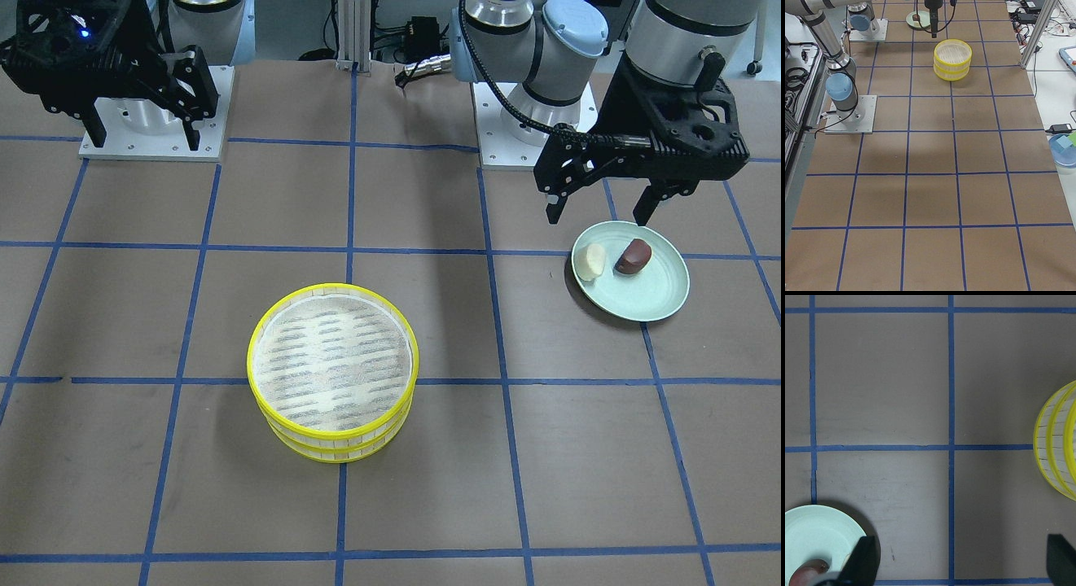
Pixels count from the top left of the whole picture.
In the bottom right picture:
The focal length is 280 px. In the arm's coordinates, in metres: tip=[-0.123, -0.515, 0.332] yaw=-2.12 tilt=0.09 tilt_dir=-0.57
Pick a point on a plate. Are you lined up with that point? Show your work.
Plate: pixel (796, 538)
Going straight down, the gripper lands at: (944, 472)
Offset right in the image ~ -0.260 m
Offset up in the image ~ -0.112 m
Image right, in the arm's axes = (cos(yaw), sin(yaw)) = (cos(-2.12), sin(-2.12)) = (-0.522, -0.853)
Image up, in the arm's axes = (-sin(yaw), cos(yaw)) = (0.853, -0.522)
Move = offset right * image right + offset up * image up = -0.260 * (-0.522, -0.853) + (-0.112) * (0.853, -0.522) = (0.040, 0.280) m
Goal = tip + move = (-0.123, -0.515) + (0.040, 0.280) = (-0.083, -0.235) m
Length of the move = sqrt(0.040**2 + 0.280**2) = 0.283 m
Lined up (within 0.02 m)? 0.283 >= 0.02, so no
